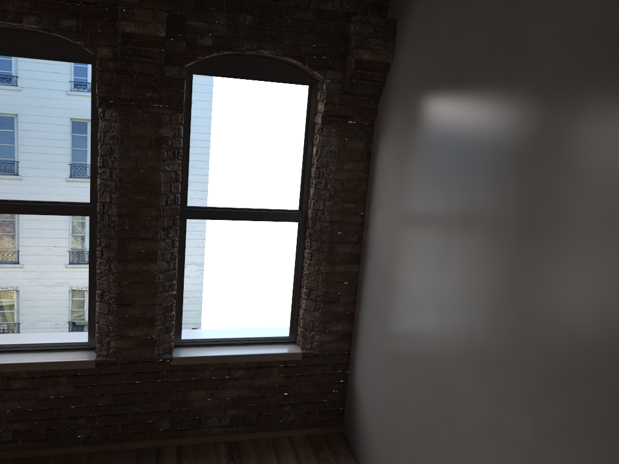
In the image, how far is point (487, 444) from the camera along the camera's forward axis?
240 centimetres

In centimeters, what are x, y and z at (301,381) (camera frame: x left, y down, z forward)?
(6, 133, 410)

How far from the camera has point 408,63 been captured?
333cm

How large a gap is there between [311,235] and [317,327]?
714 millimetres

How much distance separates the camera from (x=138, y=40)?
3.19 m

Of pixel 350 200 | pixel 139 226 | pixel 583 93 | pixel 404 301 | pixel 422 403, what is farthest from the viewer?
pixel 350 200

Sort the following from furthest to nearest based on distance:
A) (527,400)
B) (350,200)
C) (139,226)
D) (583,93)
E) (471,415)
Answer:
1. (350,200)
2. (139,226)
3. (471,415)
4. (527,400)
5. (583,93)

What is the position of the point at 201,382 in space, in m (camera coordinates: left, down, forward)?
(0.79, 1.27, 3.90)

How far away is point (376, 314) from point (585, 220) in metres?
2.00

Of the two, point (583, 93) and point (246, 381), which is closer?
point (583, 93)

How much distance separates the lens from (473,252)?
257cm

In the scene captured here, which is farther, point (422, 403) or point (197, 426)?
point (197, 426)

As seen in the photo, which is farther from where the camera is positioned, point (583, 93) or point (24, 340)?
point (24, 340)

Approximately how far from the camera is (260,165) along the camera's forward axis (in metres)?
3.90

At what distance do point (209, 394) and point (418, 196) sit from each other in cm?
213

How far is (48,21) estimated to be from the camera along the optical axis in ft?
10.4

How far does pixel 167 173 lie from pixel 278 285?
1.21m

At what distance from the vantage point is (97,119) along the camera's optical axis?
3.53 metres

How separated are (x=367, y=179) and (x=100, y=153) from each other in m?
1.84

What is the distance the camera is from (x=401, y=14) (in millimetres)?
3472

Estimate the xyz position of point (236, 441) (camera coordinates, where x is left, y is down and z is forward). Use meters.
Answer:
(0.55, 1.76, 4.02)

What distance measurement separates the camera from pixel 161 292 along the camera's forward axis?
372 centimetres

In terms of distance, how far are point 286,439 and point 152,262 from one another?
1727 millimetres
